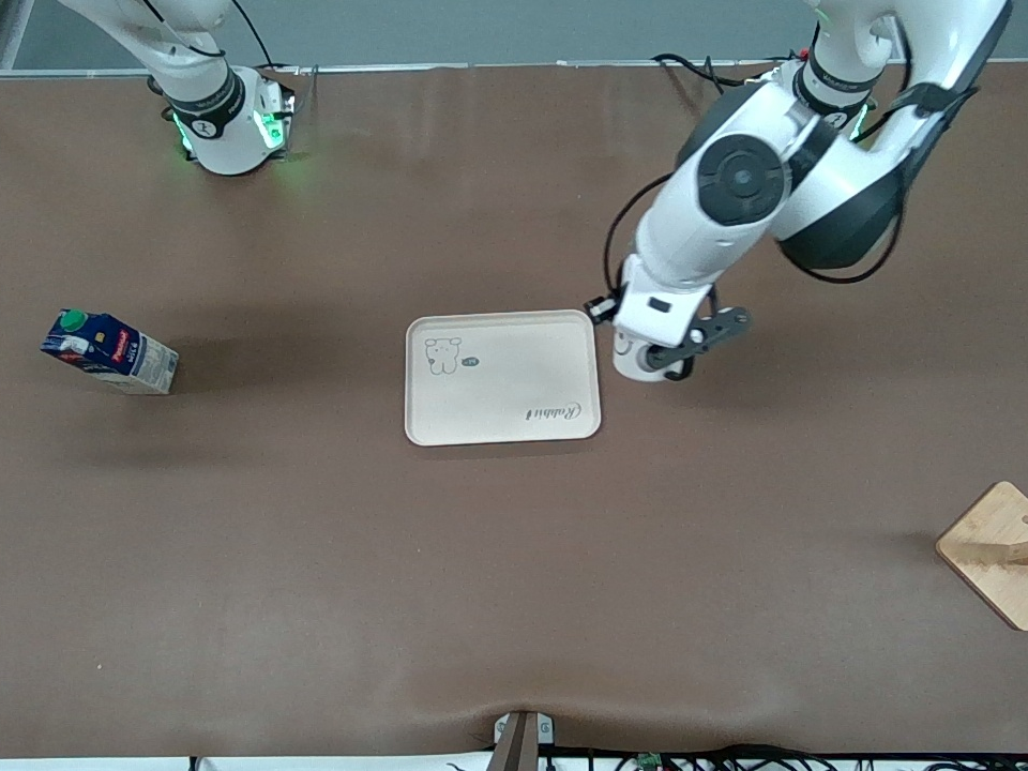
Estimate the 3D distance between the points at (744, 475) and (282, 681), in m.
0.734
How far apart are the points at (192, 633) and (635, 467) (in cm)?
69.0
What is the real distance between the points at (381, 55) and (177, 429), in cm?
174.3
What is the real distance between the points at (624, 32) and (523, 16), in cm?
35.3
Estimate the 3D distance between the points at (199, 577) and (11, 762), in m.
0.327
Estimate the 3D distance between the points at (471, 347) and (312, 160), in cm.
48.6
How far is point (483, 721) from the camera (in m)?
0.941
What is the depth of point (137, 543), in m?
1.055
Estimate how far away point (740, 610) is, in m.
1.004
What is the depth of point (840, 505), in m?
1.055
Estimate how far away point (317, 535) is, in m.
1.054
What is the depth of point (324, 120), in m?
1.331
